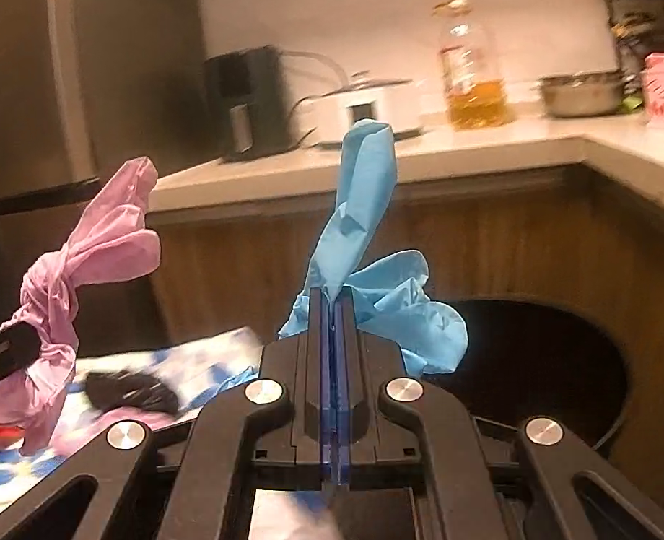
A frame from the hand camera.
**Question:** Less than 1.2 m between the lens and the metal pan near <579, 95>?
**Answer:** yep

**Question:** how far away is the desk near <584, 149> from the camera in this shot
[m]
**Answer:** around 0.661 m

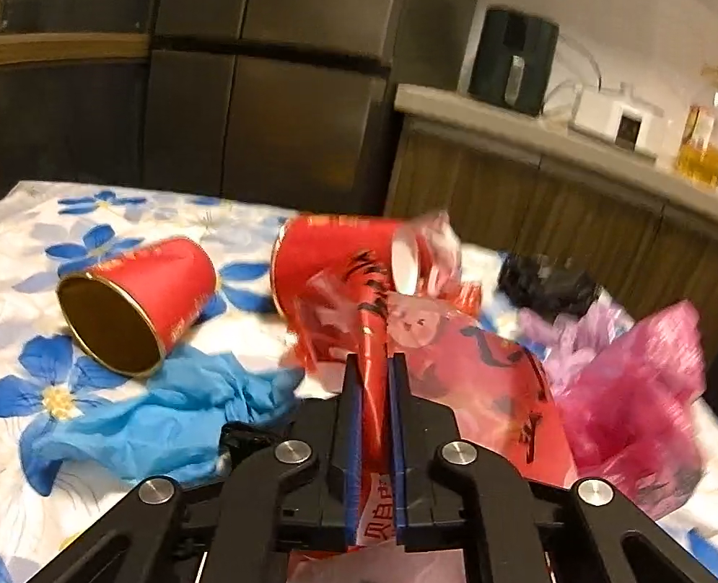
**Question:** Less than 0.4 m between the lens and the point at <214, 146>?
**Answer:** nope

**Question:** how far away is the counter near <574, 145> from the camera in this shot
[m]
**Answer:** around 0.781 m

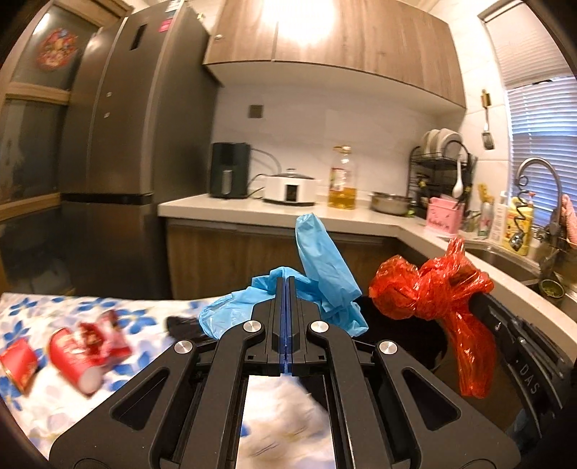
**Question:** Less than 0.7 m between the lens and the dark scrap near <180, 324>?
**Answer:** yep

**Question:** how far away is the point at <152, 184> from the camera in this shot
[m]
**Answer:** around 0.740 m

